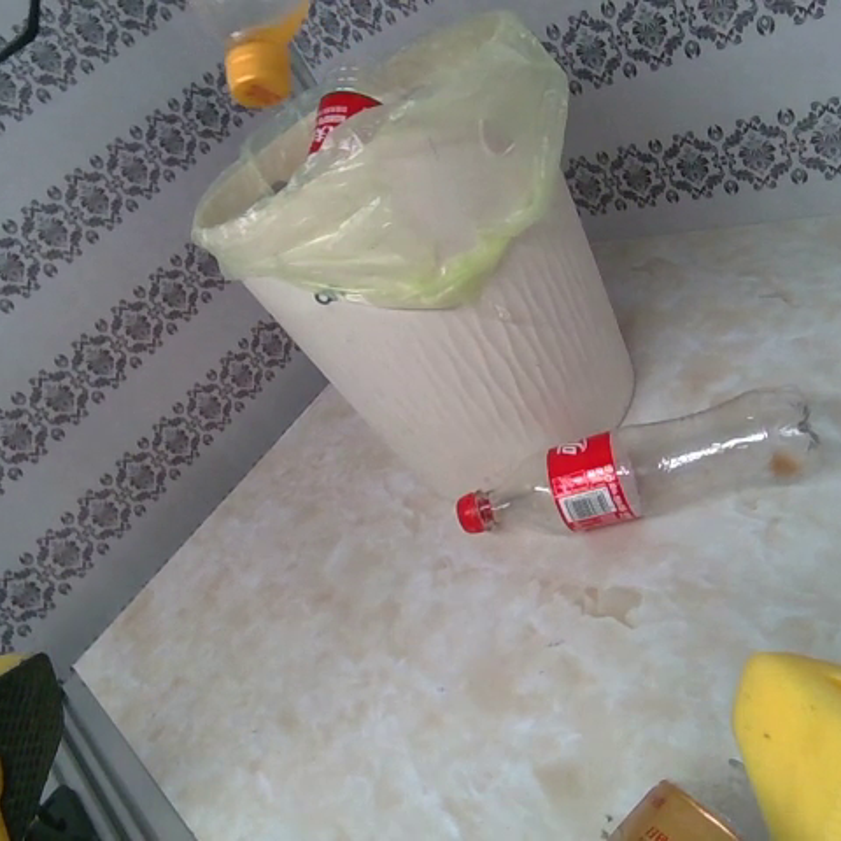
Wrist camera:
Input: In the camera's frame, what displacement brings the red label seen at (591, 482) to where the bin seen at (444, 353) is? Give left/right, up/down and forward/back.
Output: 96 mm to the left, 86 mm up, 10 mm forward
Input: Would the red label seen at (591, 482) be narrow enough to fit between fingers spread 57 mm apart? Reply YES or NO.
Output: YES
